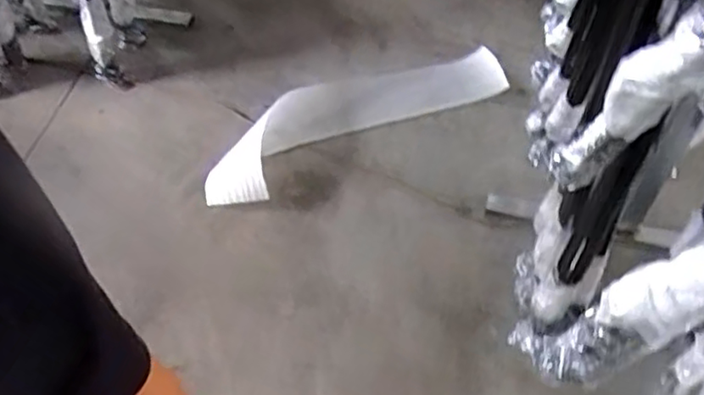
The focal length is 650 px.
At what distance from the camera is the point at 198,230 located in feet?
4.951

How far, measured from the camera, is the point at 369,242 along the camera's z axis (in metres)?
1.532

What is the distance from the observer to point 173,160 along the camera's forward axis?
5.468ft

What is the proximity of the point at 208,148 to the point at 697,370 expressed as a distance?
1204 mm

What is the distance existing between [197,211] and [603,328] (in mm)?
1118

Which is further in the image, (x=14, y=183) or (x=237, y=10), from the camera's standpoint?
(x=237, y=10)

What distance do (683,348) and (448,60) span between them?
0.942 meters

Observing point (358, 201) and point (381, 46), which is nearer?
point (358, 201)

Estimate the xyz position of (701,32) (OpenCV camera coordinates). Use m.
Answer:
(0.340, -0.160, 0.627)

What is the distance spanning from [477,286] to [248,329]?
1.706ft

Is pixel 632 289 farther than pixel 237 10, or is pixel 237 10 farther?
pixel 237 10

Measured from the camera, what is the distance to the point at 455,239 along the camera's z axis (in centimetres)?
154.1

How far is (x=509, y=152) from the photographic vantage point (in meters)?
1.657

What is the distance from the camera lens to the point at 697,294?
0.515m

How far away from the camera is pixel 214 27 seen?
189.0 cm

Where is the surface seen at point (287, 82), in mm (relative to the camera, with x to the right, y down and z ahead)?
(-178, -320, 1798)

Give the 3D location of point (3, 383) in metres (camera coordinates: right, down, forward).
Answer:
(-0.155, 0.083, 0.287)

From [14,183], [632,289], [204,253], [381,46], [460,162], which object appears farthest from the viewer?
[381,46]

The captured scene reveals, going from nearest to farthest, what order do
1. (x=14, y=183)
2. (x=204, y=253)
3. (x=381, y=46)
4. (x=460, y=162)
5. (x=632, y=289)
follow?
1. (x=14, y=183)
2. (x=632, y=289)
3. (x=204, y=253)
4. (x=460, y=162)
5. (x=381, y=46)

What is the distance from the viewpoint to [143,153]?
1666mm

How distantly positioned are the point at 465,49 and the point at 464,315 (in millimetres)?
776

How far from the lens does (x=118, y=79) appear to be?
176.1 cm

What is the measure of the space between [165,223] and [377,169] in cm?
55.8
